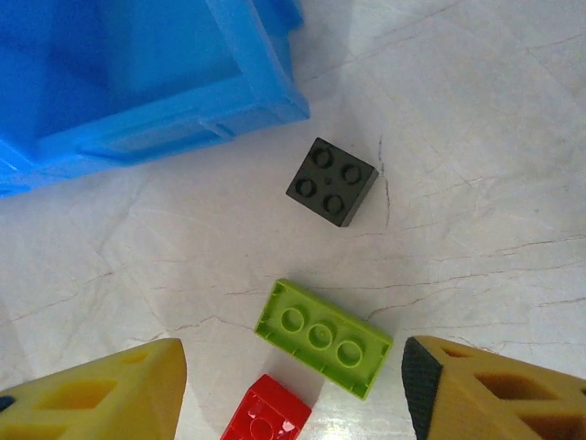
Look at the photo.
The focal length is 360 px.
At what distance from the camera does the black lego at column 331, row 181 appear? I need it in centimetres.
Approx. 17.1 centimetres.
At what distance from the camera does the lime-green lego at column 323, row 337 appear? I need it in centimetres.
Approx. 18.1 centimetres.
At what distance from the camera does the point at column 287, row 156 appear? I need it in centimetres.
Approx. 19.8 centimetres.
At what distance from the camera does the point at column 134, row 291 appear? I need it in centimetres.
Approx. 23.3 centimetres.
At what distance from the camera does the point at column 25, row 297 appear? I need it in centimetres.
Approx. 26.8 centimetres.
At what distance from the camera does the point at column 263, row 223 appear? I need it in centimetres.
Approx. 20.2 centimetres.
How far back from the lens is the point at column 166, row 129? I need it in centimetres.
Approx. 16.8 centimetres.
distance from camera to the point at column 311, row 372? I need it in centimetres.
Approx. 19.1 centimetres.
